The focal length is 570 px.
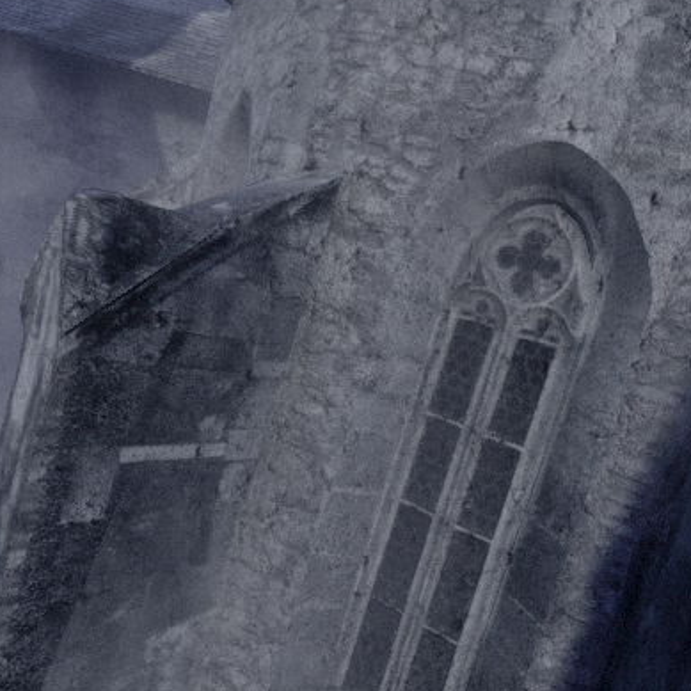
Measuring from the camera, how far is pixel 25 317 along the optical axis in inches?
117

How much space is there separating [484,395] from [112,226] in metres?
2.13

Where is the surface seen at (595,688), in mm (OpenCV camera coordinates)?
(1302, 1768, 2802)

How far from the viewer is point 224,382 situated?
10.5ft

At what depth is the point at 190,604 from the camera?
11.6 feet

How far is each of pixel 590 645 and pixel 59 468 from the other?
2747 mm

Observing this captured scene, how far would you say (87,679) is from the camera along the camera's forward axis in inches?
128

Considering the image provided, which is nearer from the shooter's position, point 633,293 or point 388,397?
point 633,293

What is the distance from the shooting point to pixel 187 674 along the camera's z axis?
145 inches

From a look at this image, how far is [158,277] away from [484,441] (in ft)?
6.43

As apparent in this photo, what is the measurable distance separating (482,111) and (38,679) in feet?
12.1

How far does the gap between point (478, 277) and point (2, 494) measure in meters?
2.68

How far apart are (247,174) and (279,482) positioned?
6.75 ft

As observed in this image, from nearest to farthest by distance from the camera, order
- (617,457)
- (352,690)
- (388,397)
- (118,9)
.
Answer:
(617,457)
(388,397)
(352,690)
(118,9)

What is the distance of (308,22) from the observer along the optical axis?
3547mm

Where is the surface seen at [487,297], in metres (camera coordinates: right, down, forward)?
(0.86, -0.29, 3.28)

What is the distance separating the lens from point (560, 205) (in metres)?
3.09

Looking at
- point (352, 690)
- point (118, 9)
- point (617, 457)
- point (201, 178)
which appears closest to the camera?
point (617, 457)

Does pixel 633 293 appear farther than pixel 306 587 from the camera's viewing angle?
No

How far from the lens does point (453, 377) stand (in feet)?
11.1

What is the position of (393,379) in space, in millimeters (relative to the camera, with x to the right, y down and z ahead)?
(302, 197, 3337)

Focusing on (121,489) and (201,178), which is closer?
(121,489)

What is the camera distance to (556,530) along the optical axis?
2.93 meters
